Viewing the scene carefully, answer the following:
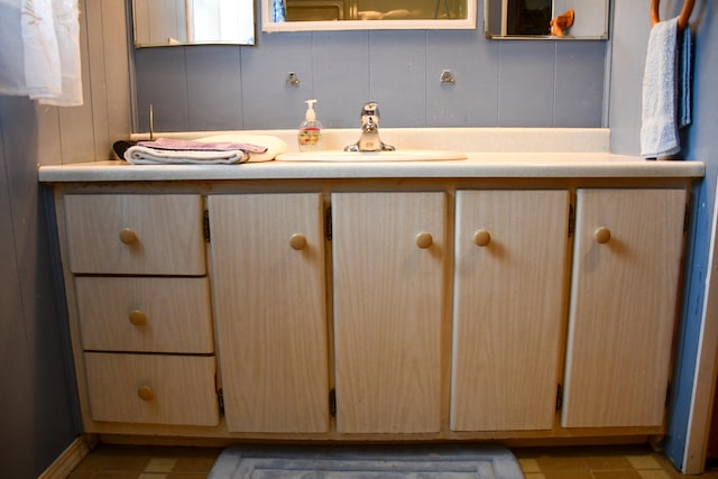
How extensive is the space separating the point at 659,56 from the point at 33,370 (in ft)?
4.89

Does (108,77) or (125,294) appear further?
(108,77)

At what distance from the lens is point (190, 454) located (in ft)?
4.13

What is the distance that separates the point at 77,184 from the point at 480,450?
110 cm

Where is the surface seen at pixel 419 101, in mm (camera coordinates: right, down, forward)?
(177, -407, 1516)

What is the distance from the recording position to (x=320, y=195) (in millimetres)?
1073

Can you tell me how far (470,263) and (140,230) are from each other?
2.32ft

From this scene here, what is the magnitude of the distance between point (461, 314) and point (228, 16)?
1.07 m

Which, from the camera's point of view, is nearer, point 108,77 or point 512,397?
point 512,397

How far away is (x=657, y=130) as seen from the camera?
1103 millimetres

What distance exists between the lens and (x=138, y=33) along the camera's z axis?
1.50 metres

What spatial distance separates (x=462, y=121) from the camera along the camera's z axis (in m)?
1.52

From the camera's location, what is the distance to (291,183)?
1.08 meters

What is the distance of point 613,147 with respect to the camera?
1.47 meters

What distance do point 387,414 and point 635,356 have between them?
0.56 metres

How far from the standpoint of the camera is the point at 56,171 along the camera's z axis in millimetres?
1084

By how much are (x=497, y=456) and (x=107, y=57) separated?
1422mm

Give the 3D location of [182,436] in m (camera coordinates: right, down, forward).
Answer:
(-0.43, 0.48, 1.26)

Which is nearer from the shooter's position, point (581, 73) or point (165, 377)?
point (165, 377)

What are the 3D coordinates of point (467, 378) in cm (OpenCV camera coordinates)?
(24, 31, 115)

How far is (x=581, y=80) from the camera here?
1.50 m
